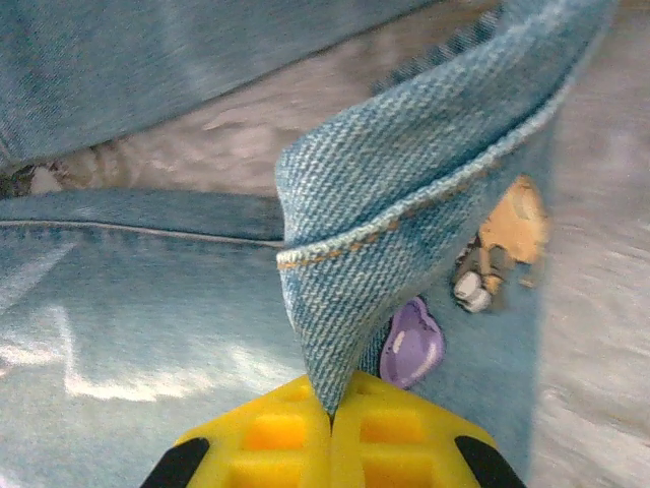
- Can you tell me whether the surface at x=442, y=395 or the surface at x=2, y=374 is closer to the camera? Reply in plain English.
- It's the surface at x=442, y=395.
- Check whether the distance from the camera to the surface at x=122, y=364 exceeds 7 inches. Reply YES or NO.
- YES
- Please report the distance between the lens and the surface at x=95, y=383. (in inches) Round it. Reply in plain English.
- Depth: 9 inches.
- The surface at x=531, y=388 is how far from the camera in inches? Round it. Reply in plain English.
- The surface at x=531, y=388 sits about 7 inches away.
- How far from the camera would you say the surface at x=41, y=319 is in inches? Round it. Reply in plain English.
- Close to 9 inches.
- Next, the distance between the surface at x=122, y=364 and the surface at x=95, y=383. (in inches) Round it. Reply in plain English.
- Best guess: 1 inch.
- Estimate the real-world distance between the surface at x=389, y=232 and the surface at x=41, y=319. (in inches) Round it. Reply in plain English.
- 10 inches
